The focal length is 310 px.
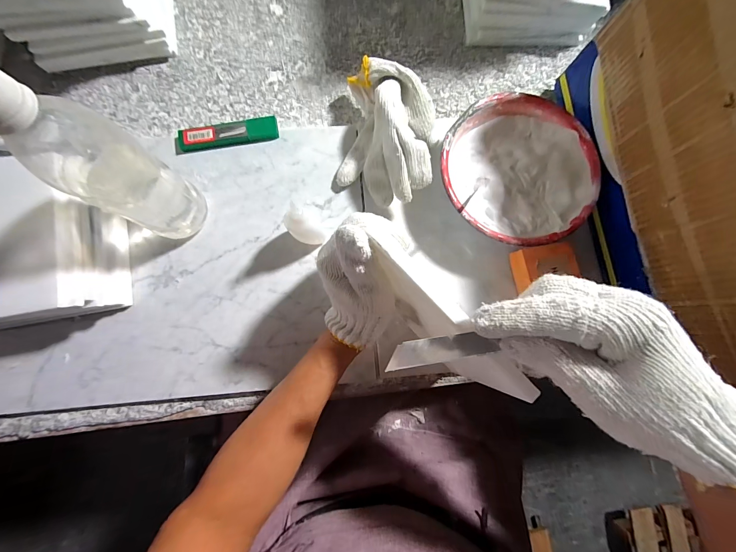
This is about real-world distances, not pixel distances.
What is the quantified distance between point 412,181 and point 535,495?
1225 millimetres

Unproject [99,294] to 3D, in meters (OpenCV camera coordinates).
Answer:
(-0.269, 0.019, 0.313)

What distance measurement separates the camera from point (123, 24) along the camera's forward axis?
0.346 meters

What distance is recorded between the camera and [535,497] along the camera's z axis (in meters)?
1.050

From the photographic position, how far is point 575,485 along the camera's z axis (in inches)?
40.28

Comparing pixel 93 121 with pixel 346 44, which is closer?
pixel 93 121

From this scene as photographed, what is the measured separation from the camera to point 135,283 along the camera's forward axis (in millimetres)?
349

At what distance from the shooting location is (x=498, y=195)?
0.337m

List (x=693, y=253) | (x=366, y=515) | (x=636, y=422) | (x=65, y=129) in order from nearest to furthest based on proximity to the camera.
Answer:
(x=636, y=422)
(x=65, y=129)
(x=693, y=253)
(x=366, y=515)

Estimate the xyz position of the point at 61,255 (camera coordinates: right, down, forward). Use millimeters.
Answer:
(-282, -19, 287)

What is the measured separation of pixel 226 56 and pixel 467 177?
13.70 inches

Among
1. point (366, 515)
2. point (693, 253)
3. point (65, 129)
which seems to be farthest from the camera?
point (366, 515)

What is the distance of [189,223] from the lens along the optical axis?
337 millimetres

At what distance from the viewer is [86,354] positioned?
338 mm

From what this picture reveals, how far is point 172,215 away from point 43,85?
0.285 meters

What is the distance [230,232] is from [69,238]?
14.0 centimetres

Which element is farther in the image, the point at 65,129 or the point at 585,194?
the point at 585,194

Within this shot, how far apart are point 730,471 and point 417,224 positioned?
289mm

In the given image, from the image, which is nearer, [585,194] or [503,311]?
[503,311]

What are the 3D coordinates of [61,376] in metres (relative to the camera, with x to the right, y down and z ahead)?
(-0.327, 0.108, 0.333)

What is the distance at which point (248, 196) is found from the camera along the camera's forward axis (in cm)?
36.7

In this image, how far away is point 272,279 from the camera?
35.7 centimetres

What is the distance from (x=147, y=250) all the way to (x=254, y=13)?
0.341 metres
